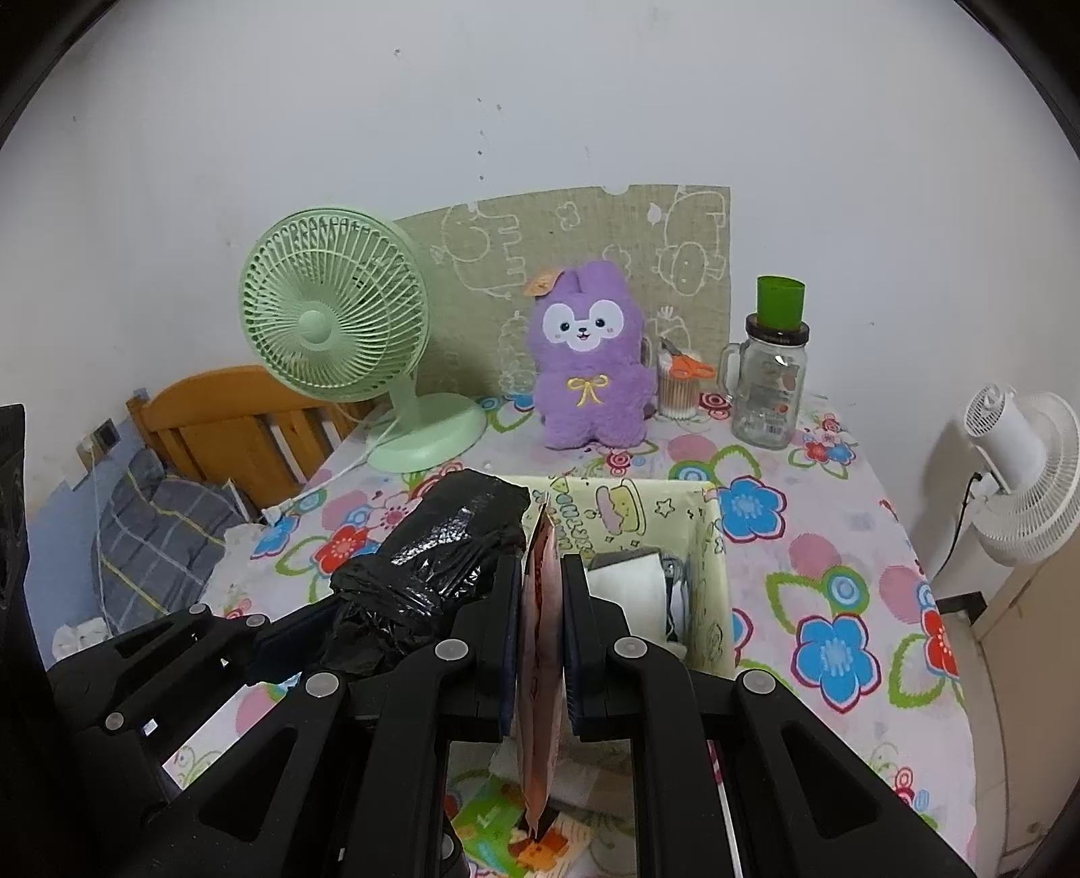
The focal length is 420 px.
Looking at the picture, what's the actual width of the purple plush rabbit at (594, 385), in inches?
4.6 inches.
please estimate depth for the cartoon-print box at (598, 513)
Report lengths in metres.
0.285 metres.
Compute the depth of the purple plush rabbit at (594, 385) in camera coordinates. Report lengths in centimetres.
43.8 centimetres.
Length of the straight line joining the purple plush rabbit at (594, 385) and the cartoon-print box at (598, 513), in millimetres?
194 millimetres.
